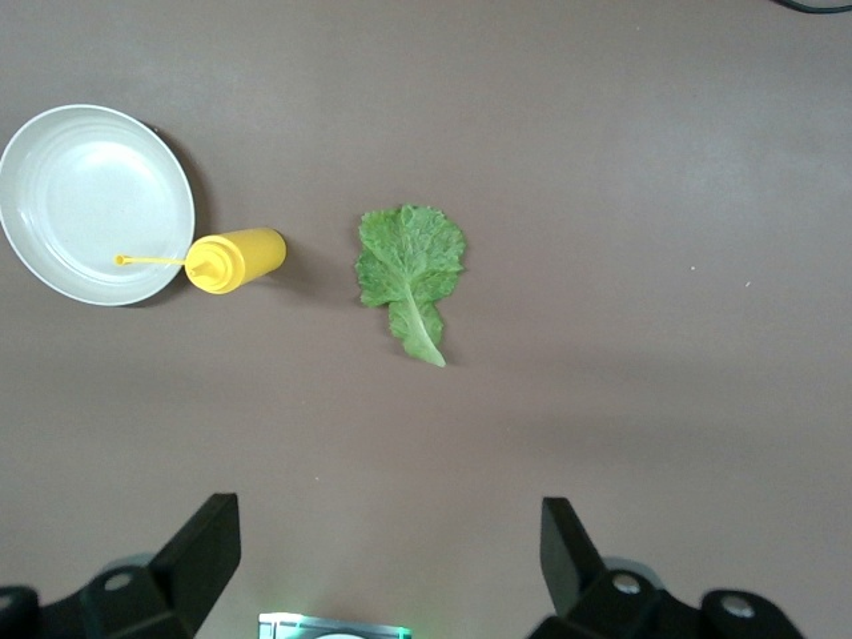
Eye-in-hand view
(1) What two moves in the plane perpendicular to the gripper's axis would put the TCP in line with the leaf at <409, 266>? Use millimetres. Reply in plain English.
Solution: To center the leaf at <409, 266> on the tool axis, the gripper moves 7 millimetres to the left and 74 millimetres up.
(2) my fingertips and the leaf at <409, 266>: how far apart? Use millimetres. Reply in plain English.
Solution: The distance separating the leaf at <409, 266> from the fingertips is 391 millimetres.
